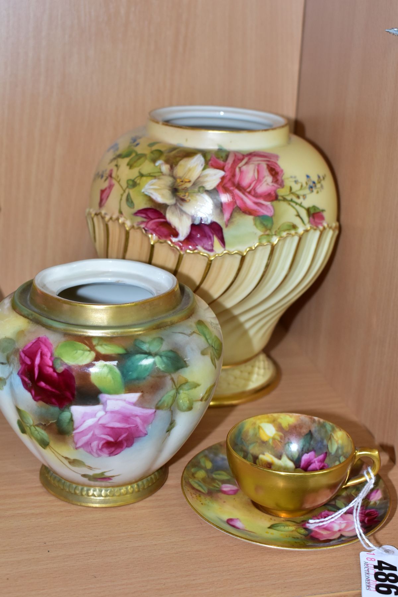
From one end to the other, the cup saucer at column 267, row 528 is roughly 11.0 centimetres.
Measured end to end, the gold band on rim at column 103, row 314 is approximately 9.3 centimetres.
The vector from the gold band on rim at column 103, row 314 to the vase foot at column 102, row 492 has a length of 11.2 centimetres.
